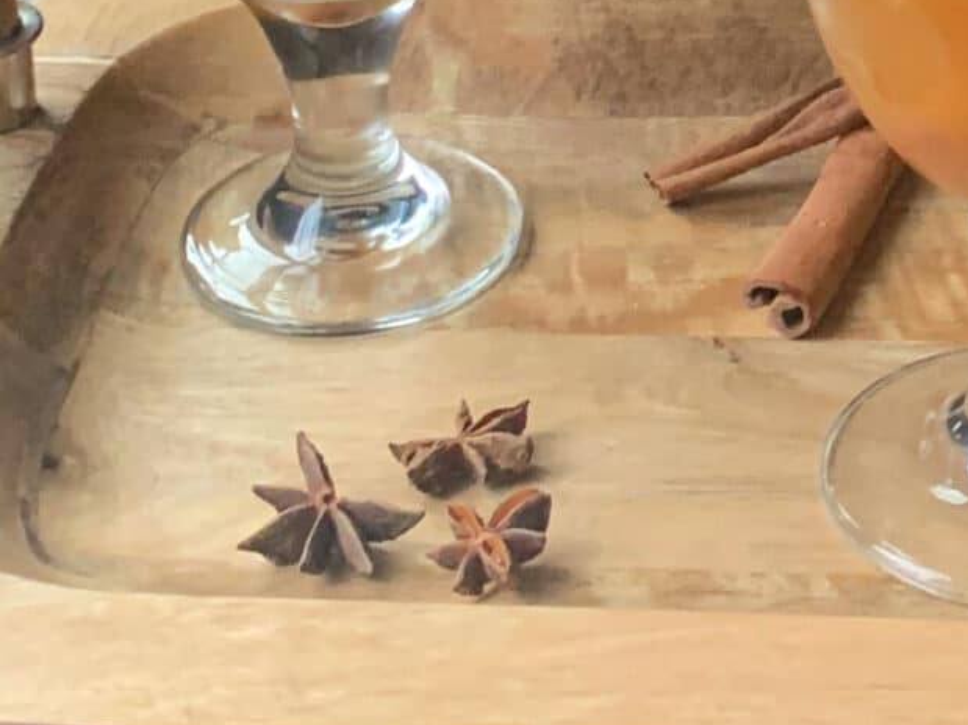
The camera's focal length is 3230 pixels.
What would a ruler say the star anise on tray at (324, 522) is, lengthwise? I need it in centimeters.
It's about 3.0 cm long.
